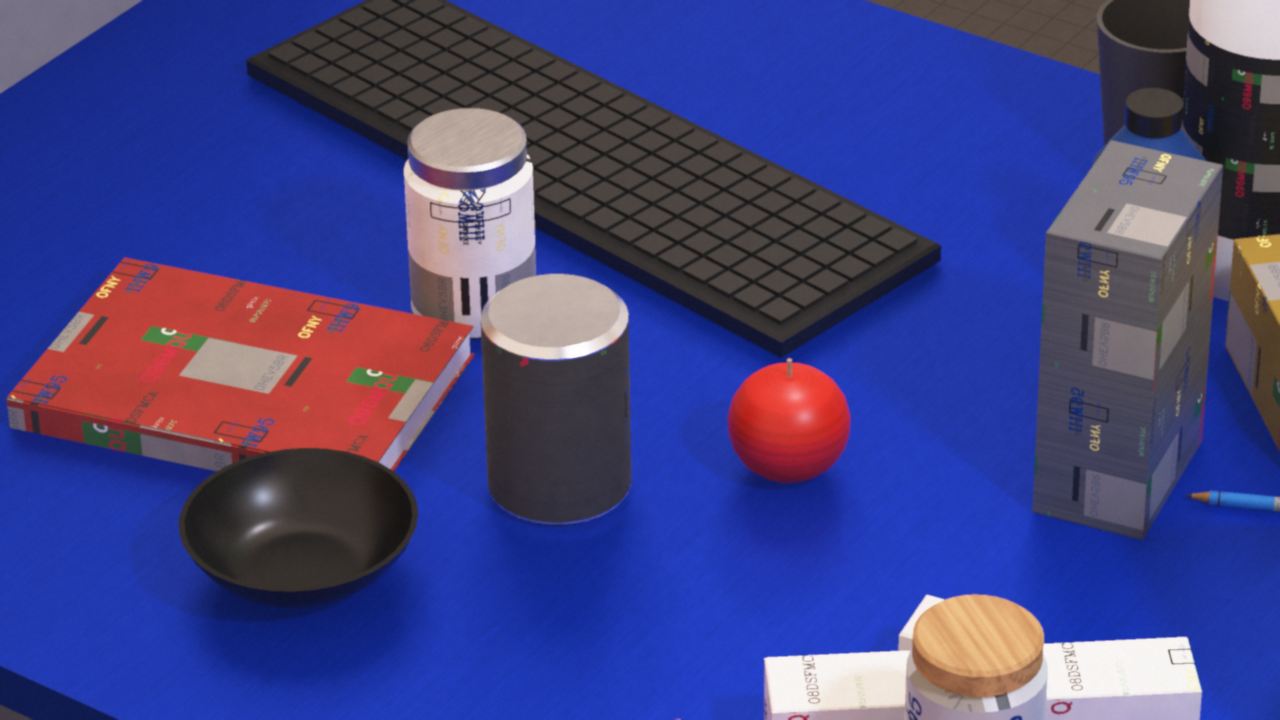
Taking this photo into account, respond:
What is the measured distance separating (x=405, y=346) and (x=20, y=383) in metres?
0.204

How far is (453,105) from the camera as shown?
245.1 cm

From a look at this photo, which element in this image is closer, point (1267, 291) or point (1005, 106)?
point (1267, 291)

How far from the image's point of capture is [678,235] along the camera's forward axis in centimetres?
233.3

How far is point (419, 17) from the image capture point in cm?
253.6

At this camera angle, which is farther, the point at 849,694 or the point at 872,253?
the point at 872,253

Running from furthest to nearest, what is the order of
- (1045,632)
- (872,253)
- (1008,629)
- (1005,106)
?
1. (1005,106)
2. (872,253)
3. (1045,632)
4. (1008,629)

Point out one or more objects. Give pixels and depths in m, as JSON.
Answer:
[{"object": "jar", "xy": [976, 662], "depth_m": 1.866}, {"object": "box", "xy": [1125, 338], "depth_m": 2.062}]

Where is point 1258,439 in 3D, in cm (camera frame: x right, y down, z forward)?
(32.2, 4.1, 219.6)

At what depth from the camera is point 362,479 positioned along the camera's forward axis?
2.137 metres

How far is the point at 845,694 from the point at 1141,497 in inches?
9.12

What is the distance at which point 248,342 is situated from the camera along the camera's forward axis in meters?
2.249

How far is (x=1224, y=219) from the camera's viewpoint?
227.5 centimetres

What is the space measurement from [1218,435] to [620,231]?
0.359 metres

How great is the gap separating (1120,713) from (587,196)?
0.543 m

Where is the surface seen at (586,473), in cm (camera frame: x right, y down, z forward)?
(-2.7, 5.7, 212.3)

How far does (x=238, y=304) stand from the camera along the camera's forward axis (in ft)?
7.476

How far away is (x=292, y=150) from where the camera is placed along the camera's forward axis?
2445 millimetres
